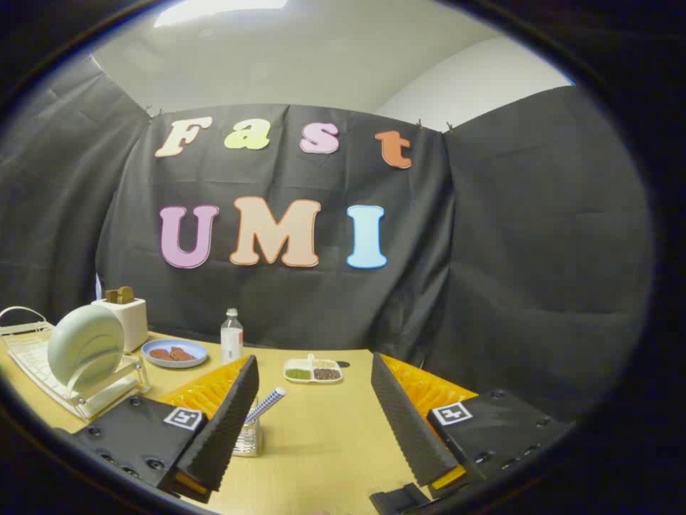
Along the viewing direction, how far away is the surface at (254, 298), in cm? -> About 90.3 centimeters from the camera.
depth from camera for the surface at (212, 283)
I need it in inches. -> That's 34.5 inches.
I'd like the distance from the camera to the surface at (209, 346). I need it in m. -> Maybe 0.659 meters.
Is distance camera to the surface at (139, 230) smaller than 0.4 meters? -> No
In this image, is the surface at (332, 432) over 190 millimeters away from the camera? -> Yes
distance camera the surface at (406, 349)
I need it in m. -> It's roughly 0.872 meters from the lens.
